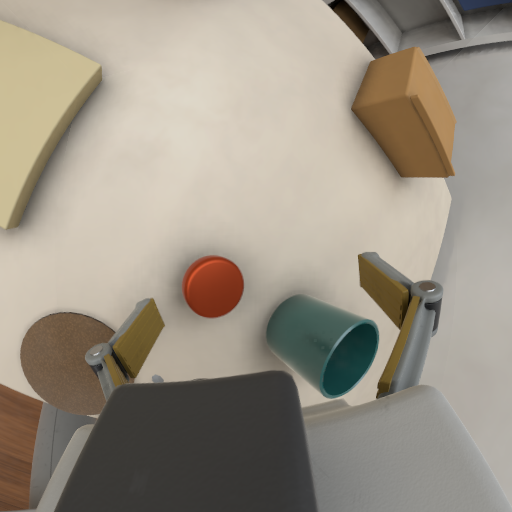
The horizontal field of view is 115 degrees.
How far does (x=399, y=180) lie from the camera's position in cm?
36.9

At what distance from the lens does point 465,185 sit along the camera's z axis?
552 millimetres

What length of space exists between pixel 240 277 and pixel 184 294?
1.89 inches

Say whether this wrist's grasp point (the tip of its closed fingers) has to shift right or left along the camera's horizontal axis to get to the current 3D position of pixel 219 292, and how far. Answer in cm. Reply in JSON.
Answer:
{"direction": "left", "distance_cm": 2.9}

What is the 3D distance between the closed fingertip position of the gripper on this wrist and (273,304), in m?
0.111

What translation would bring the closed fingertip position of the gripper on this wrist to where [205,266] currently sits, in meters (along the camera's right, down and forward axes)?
(-0.039, -0.017, 0.022)

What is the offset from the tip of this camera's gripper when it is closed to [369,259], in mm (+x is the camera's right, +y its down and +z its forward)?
(71, -23, -22)

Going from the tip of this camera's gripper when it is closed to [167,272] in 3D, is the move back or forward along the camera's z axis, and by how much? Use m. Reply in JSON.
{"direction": "forward", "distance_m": 0.042}

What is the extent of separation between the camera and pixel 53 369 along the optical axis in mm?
164

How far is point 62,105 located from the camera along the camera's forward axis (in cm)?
12.2

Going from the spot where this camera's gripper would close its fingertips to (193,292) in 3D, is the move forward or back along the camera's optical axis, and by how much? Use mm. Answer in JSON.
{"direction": "forward", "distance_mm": 20}

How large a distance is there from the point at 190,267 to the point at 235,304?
49 millimetres

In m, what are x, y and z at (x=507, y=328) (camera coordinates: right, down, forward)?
(0.553, 0.159, 0.350)

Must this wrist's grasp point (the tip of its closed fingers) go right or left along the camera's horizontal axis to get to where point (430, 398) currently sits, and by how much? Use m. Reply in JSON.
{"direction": "right", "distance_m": 0.036}

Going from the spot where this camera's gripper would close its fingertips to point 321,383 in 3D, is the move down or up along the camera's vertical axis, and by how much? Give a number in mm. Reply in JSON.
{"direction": "down", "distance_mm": 85}

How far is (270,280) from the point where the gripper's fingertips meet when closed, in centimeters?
9.9

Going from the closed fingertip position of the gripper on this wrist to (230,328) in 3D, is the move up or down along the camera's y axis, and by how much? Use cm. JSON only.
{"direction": "down", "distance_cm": 4.9}

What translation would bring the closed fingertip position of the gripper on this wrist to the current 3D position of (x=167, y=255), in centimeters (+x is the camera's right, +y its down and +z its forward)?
(-7.6, -2.6, 3.9)

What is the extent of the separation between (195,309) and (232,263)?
4.7 centimetres

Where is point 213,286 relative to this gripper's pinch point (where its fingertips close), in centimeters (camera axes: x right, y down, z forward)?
(-3.4, -0.1, 2.8)
